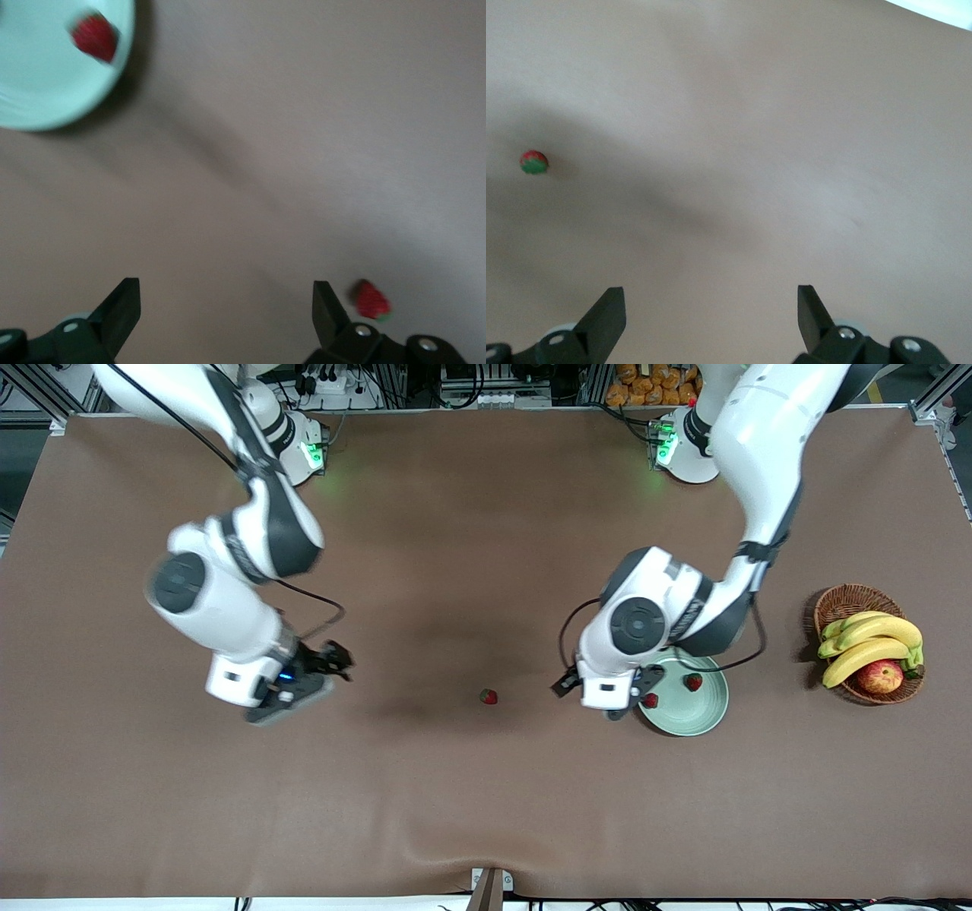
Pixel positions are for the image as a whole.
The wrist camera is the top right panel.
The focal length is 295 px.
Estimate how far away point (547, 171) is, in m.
0.417
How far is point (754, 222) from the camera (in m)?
0.393
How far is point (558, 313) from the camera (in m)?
0.414
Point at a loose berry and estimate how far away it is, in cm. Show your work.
Location: (533, 161)
Edge pixels: (519, 161), (547, 161)
Size in the image = 547 - 519 = 28 px
Real size ≈ 3.8 cm
Depth = focal length × real size / size in the image = 295 × 3.8 / 28 = 40.0 cm
